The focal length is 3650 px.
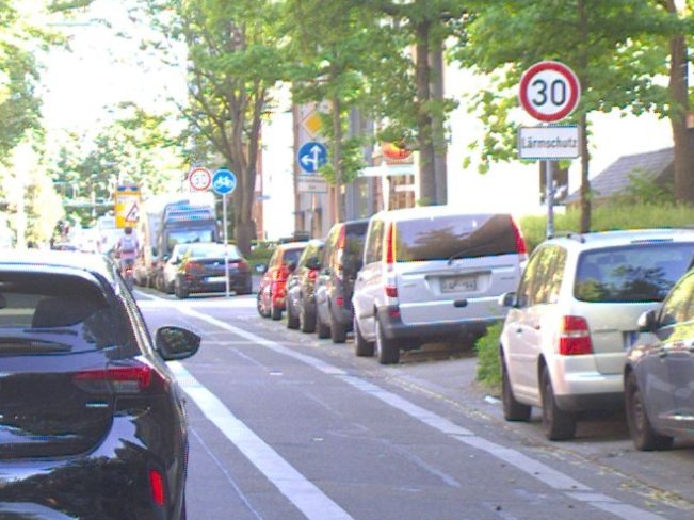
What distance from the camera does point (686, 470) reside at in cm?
2530

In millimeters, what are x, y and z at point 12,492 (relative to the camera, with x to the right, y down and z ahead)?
(-1230, 849, 13400)

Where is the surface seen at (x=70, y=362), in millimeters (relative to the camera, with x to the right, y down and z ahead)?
(-1028, 379, 13598)

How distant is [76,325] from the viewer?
13786 mm

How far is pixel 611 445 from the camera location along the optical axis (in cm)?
2808

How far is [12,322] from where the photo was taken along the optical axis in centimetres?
1383

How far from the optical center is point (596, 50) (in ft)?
123

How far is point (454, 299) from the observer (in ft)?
144

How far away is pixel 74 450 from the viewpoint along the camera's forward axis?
13519 mm

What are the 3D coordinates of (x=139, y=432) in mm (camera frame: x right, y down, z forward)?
(-778, 640, 13632)

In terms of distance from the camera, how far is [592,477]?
24.8m

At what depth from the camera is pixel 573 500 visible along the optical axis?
873 inches
